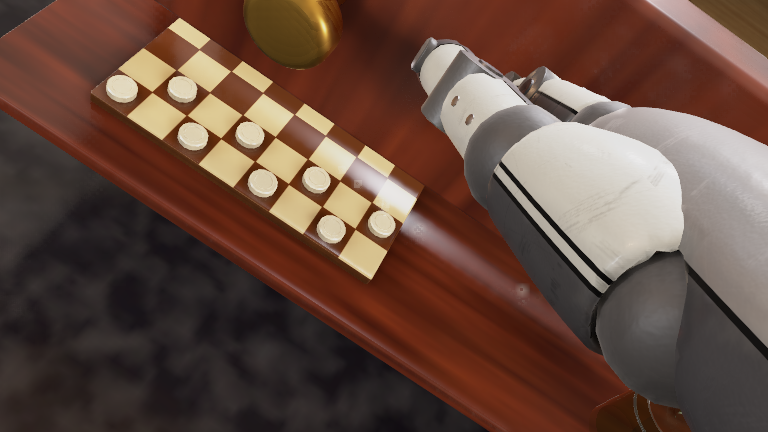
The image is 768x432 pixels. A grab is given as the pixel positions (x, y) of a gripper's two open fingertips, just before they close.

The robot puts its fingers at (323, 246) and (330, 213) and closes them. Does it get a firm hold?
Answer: Yes

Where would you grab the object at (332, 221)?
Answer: [[309, 216], [350, 245]]

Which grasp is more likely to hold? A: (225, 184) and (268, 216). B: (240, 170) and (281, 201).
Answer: B

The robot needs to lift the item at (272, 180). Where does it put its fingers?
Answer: [[238, 174], [284, 195]]

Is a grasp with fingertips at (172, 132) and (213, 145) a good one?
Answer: Yes

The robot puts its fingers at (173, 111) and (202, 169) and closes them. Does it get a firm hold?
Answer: Yes

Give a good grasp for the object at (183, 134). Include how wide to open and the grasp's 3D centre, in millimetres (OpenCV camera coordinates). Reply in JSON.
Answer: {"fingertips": [[166, 131], [218, 146]], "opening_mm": 50, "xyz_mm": [-184, -74, 639]}

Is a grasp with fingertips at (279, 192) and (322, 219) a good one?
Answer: No

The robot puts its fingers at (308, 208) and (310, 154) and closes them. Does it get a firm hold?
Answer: Yes

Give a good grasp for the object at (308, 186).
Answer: [[294, 169], [335, 194]]

